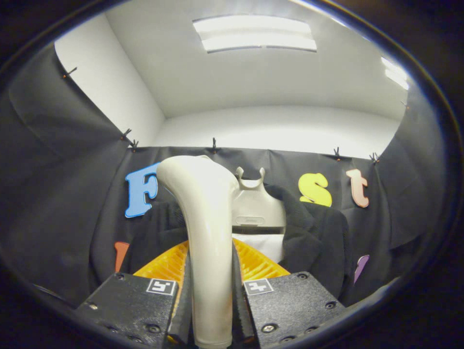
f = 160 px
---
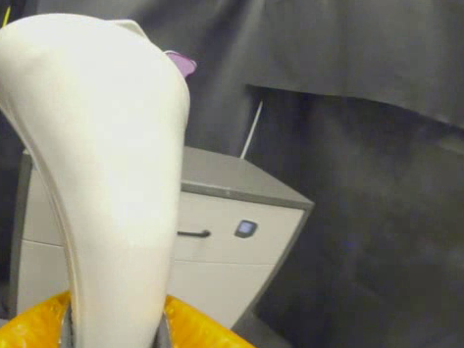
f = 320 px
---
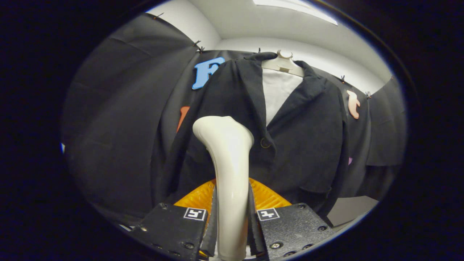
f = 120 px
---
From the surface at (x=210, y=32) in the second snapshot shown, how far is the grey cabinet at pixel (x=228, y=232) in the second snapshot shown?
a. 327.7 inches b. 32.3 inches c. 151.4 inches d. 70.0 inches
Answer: b. 32.3 inches
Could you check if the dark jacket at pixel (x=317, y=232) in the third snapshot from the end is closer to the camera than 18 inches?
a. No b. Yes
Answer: b. Yes
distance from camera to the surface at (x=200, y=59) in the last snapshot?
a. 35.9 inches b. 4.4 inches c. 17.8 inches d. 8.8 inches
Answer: a. 35.9 inches
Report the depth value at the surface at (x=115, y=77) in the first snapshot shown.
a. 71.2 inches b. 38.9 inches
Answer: b. 38.9 inches
